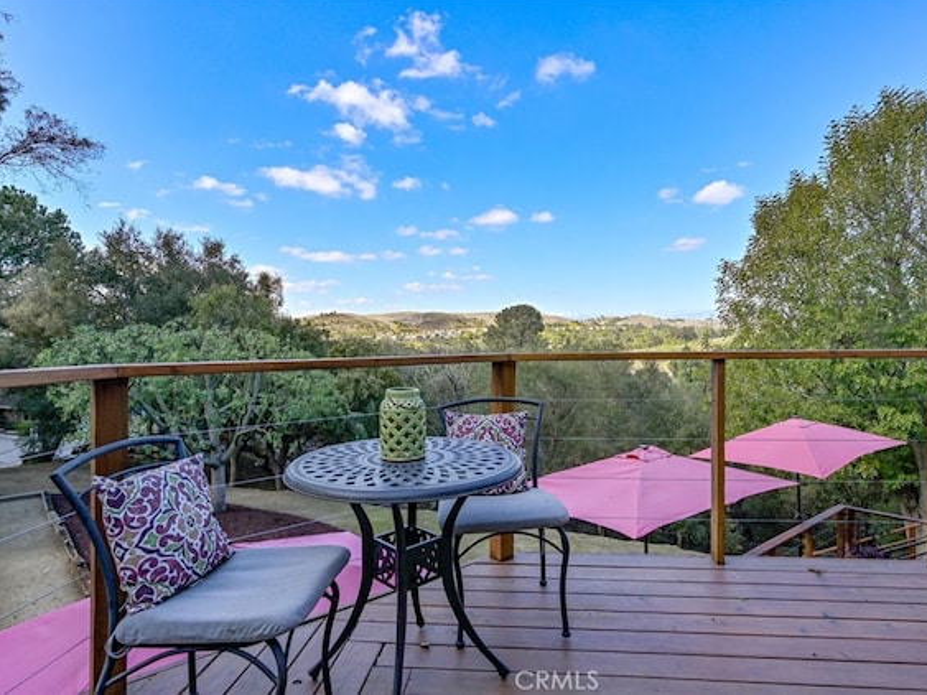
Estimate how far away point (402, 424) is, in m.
1.61
